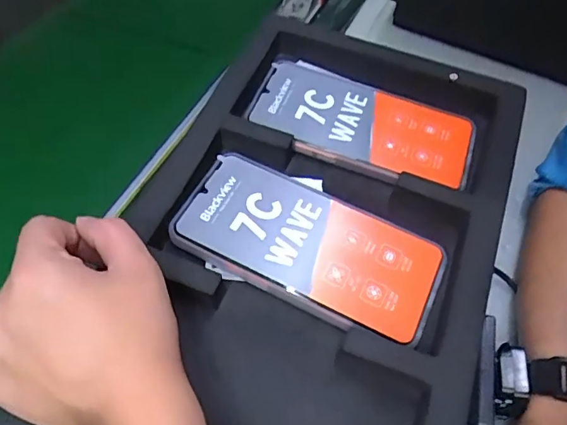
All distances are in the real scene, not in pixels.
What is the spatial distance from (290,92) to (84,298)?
0.224 m

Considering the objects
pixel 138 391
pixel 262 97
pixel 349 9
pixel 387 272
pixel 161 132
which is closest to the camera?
pixel 138 391

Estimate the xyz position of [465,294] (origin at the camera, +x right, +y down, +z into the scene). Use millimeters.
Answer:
(105, 48, 279)

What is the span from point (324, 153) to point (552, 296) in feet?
0.628

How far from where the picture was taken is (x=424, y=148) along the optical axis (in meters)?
0.352

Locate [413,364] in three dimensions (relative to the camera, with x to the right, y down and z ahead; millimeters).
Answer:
(70, 81, 259)

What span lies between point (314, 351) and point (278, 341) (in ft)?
0.072

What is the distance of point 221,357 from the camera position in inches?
11.18

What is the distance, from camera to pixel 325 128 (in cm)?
35.4

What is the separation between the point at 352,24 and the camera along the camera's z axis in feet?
1.739

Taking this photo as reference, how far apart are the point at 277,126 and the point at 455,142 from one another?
131 mm

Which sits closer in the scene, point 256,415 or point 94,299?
point 94,299

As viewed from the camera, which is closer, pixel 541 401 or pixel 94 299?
pixel 94 299

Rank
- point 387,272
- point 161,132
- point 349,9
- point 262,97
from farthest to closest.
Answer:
point 161,132 → point 349,9 → point 262,97 → point 387,272

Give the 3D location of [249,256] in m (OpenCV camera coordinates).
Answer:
(-0.021, 0.027, 0.301)

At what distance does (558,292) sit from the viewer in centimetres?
34.4

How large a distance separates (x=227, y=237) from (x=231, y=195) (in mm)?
31

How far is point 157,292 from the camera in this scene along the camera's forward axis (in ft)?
0.772

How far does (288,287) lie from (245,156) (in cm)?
10.1

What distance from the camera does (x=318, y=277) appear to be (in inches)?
11.55

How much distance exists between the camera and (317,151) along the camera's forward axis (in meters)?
0.349

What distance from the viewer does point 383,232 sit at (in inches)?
12.38

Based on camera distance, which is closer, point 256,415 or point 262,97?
point 256,415
